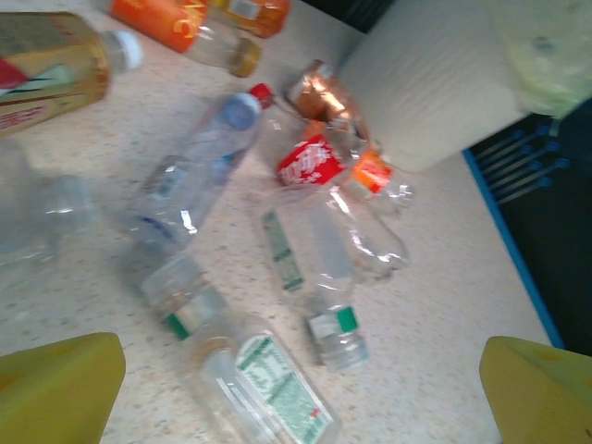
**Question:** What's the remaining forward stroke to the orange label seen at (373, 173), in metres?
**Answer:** 0.330 m

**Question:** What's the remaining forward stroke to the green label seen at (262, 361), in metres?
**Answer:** 0.096 m

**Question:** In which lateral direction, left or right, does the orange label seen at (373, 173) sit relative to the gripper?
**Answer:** right

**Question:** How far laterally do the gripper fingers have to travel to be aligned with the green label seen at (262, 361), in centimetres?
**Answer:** 2.5 cm left

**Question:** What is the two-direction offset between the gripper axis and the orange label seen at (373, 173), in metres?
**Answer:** 0.082 m right / 0.067 m down

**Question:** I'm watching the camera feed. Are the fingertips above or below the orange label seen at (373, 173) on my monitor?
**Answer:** below

